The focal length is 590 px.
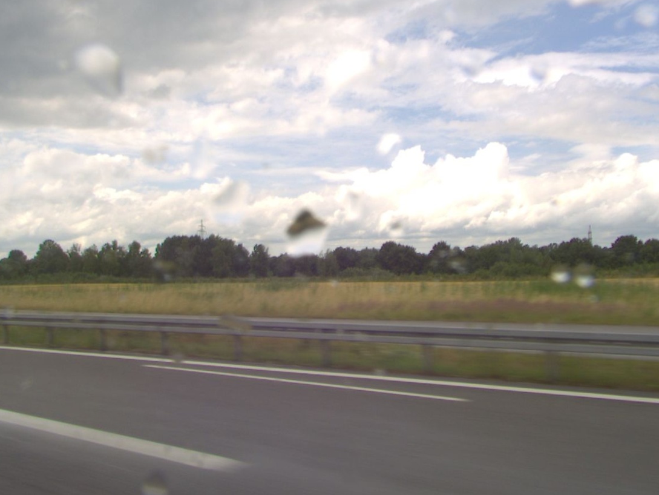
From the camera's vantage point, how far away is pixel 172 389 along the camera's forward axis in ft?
26.8

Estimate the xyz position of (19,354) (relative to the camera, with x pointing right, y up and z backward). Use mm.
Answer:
(-6696, -2198, -12399)

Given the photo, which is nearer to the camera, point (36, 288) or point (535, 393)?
point (535, 393)

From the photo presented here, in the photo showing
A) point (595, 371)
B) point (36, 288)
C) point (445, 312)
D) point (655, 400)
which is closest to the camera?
point (655, 400)

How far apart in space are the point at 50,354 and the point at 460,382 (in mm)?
8677

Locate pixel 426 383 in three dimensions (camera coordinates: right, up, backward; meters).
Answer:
(1.49, -2.02, -9.21)

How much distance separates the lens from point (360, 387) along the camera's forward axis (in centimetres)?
861

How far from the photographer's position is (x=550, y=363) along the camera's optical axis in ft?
32.6

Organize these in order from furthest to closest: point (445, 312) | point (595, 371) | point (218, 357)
point (445, 312) → point (218, 357) → point (595, 371)

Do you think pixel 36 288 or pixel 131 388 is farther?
pixel 36 288

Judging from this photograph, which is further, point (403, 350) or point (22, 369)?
point (403, 350)

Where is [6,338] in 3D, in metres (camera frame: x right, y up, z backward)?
(-9.02, -2.45, -16.07)

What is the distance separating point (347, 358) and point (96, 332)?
727 cm

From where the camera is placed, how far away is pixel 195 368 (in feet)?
34.2

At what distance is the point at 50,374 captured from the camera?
9646mm

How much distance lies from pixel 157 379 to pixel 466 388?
4719 millimetres

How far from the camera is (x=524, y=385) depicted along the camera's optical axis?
29.7 ft

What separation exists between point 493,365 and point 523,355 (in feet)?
4.97

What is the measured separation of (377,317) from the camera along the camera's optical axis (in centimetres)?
2132

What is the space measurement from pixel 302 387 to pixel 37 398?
358 centimetres

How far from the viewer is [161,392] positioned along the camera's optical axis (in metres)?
8.08

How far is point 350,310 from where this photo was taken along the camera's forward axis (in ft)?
80.9

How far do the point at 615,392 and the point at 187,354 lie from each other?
8403mm
